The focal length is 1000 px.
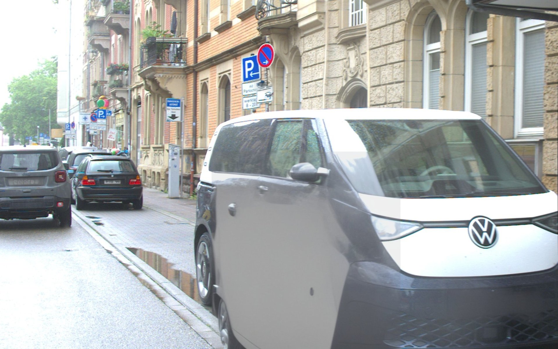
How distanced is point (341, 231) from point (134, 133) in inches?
1713

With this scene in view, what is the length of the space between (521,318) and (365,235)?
1.14 m

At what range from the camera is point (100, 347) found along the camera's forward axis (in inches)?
315

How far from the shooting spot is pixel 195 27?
109 ft

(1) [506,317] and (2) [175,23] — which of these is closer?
(1) [506,317]

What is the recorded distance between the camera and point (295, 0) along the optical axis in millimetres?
21430

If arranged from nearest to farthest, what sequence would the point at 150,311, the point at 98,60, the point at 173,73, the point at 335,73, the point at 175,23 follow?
the point at 150,311
the point at 335,73
the point at 173,73
the point at 175,23
the point at 98,60

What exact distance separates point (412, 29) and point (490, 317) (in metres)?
9.44

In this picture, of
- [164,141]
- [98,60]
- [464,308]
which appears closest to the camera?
[464,308]

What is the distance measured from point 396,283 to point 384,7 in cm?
1054

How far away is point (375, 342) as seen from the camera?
635 centimetres

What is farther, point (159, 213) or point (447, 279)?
point (159, 213)

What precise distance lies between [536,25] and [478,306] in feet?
22.2

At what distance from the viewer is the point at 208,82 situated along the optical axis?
1224 inches

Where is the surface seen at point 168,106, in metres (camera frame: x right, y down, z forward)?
(-4.15, -2.43, 38.06)

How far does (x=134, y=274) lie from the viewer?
1246cm

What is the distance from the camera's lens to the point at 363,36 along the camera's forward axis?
17395 millimetres

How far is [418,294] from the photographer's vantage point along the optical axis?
633cm

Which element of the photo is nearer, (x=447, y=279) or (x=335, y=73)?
(x=447, y=279)

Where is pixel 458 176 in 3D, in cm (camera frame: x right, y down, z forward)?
(144, 4, 792)

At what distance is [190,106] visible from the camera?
31.8m

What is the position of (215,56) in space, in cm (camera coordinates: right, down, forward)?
(-186, -343, 3007)

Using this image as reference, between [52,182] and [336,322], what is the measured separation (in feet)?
44.9
